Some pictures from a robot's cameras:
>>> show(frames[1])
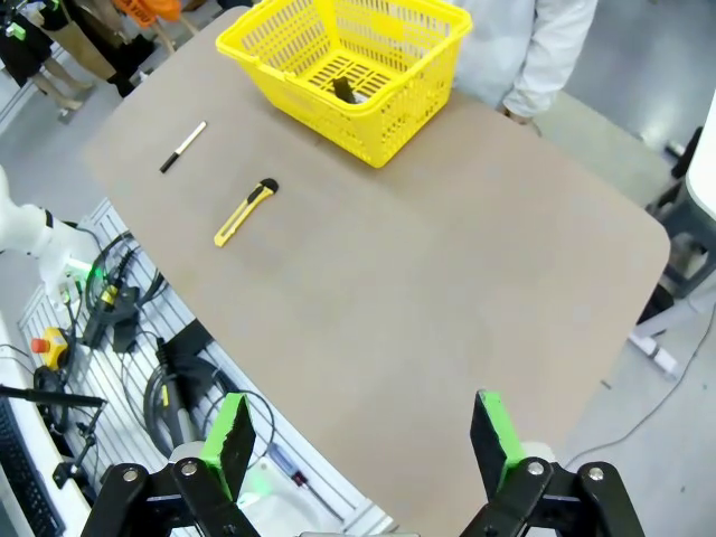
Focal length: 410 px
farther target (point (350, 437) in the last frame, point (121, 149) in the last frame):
point (121, 149) in the last frame
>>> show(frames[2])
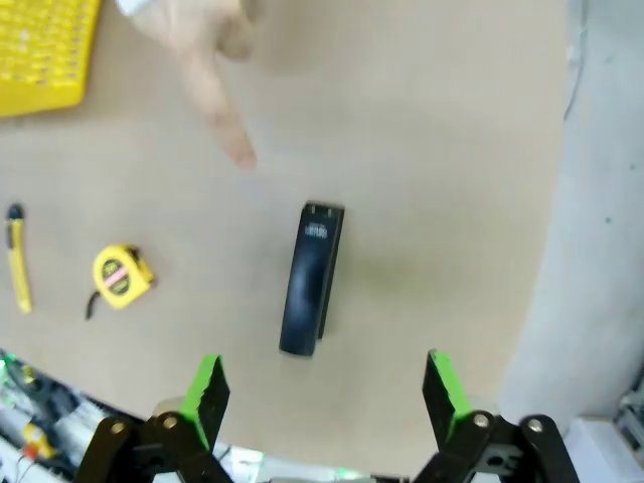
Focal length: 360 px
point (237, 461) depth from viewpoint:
0.564 m
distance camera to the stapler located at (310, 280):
0.269 m
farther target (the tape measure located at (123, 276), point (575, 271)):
point (575, 271)
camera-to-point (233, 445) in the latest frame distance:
0.382 m
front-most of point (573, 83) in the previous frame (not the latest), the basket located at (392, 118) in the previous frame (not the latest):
the basket located at (392, 118) in the previous frame (not the latest)
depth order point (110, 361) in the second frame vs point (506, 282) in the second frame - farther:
point (110, 361) in the second frame
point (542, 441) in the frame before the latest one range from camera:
0.469 m
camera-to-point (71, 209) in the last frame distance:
0.336 m
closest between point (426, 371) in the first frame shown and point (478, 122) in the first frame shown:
point (426, 371) in the first frame shown
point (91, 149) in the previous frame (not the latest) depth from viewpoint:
0.842 m
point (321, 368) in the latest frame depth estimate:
0.337 m
